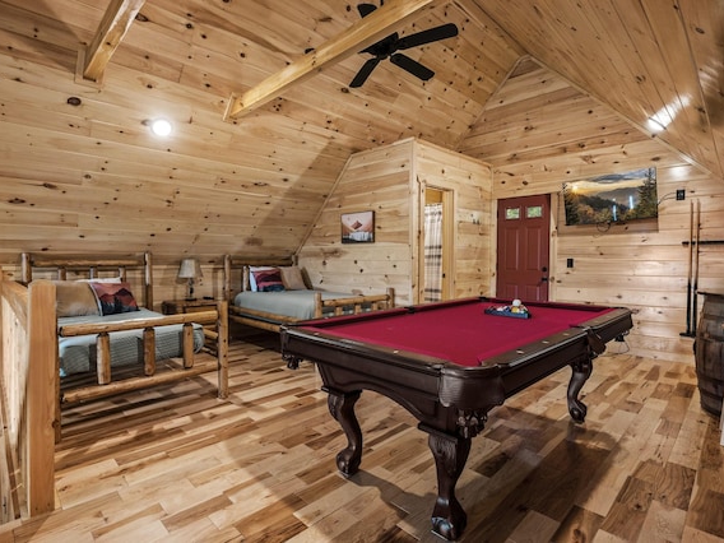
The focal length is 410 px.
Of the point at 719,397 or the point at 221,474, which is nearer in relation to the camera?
the point at 221,474

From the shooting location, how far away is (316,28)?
3.50 m

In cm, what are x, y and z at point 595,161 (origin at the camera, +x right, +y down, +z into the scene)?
(283, -133, 490)

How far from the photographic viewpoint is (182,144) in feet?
12.9

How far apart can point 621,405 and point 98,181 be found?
493 cm

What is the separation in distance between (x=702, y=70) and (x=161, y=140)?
3.91 m

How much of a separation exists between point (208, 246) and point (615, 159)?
200 inches

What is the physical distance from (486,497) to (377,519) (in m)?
0.55

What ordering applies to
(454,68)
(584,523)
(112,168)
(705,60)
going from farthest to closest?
(454,68) > (112,168) > (584,523) > (705,60)

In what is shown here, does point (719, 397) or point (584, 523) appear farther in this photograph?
point (719, 397)

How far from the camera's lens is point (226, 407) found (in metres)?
3.11

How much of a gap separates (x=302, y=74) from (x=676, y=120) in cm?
279

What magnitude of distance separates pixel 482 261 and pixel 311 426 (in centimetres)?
365

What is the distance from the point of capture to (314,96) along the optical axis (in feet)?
13.6

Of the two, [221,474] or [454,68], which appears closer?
[221,474]

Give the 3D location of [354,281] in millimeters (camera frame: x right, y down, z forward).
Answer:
(-87, 120, 5149)

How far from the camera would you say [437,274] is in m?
6.77

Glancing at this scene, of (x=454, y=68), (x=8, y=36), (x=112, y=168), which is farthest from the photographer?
(x=454, y=68)

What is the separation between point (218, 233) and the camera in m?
5.17

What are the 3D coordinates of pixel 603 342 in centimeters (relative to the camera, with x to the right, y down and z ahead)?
(125, 36, 209)

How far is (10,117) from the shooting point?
3056 millimetres

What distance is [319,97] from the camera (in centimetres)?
419

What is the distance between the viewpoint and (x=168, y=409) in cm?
307
